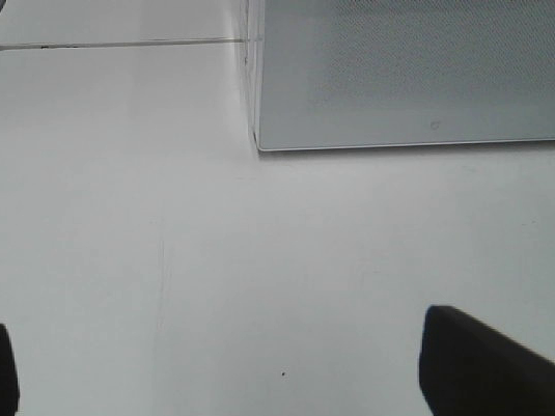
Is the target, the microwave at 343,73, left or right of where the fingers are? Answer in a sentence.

From the hand's current position, the microwave at 343,73 is to the right.

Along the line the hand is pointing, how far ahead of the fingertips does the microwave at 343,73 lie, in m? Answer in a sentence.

For the fingertips to be even with the microwave at 343,73, the arm must advance 0.384m.

